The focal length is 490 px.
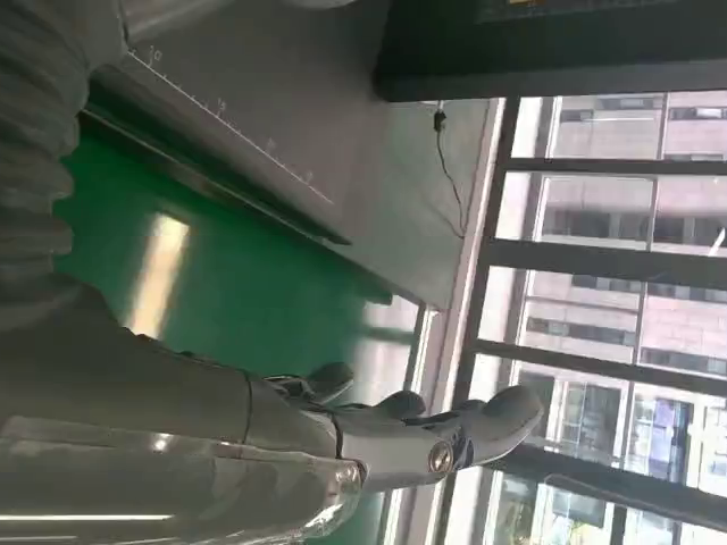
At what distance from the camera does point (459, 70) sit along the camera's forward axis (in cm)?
42.9

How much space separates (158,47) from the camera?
10.74 inches

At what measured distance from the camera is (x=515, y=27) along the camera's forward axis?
0.402 meters

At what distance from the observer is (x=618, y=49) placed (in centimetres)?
36.3

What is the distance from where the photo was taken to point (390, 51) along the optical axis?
462 millimetres

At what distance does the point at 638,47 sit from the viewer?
1.157ft

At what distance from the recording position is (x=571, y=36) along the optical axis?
0.380 metres
